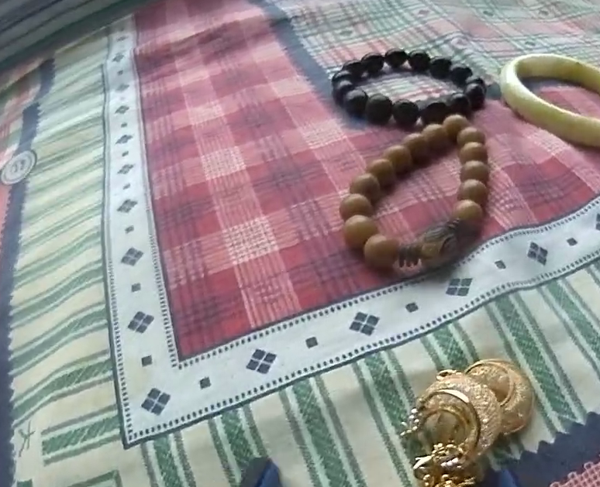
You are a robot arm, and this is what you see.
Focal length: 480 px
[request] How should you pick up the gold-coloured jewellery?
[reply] Gently, without bending or snagging it.
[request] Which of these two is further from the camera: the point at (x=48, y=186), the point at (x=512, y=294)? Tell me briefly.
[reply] The point at (x=48, y=186), by depth.
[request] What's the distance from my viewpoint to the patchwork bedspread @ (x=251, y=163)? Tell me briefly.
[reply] Around 8.1 inches.
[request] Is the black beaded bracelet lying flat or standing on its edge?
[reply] It is lying flat on the fabric.
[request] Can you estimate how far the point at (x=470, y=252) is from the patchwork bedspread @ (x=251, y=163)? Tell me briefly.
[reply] Roughly 4.0 inches in a straight line.
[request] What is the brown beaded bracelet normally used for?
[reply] It is normally worn around the wrist as jewellery.
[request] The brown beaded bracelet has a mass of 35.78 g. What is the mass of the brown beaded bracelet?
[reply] The brown beaded bracelet has a mass of 35.78 g.
